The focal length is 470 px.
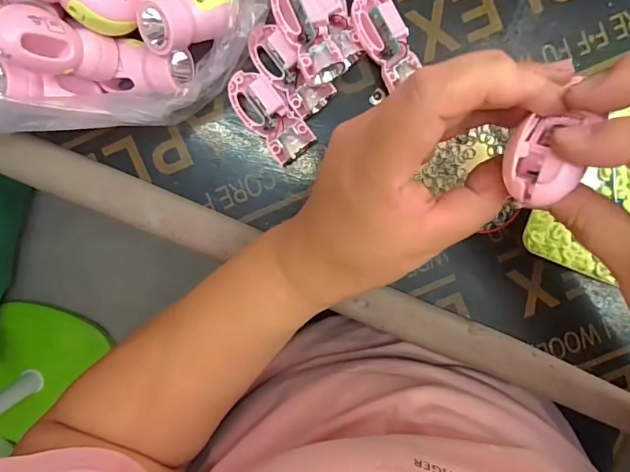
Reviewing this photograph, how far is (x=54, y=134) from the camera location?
33.7cm

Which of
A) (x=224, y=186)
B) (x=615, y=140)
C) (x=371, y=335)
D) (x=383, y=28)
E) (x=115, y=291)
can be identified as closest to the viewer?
(x=615, y=140)

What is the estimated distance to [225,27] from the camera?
28.4 centimetres

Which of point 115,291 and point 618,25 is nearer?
point 618,25

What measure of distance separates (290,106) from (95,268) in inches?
39.21

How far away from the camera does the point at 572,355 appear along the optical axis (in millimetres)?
347

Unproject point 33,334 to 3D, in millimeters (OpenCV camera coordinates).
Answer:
(-649, 228, 1070)

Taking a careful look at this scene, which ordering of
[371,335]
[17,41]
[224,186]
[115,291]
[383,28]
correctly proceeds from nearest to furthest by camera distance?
[17,41], [383,28], [224,186], [371,335], [115,291]

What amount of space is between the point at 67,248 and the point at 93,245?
0.189ft

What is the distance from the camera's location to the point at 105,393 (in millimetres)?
288

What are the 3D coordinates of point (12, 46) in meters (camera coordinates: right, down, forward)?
(-0.160, -0.100, 0.245)

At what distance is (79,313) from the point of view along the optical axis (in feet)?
3.77

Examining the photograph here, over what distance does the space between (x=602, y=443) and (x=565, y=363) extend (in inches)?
8.52

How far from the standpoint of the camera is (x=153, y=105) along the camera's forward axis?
28.9 centimetres

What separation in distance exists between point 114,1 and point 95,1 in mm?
11

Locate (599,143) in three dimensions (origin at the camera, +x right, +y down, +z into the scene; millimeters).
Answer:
(103, -34, 170)

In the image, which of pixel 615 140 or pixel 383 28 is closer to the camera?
pixel 615 140

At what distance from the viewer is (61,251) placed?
1079 mm

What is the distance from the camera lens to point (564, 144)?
177 millimetres

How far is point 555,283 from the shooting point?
0.34 meters

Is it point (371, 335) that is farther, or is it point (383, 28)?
point (371, 335)

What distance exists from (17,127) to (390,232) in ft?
0.78

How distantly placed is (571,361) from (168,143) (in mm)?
335
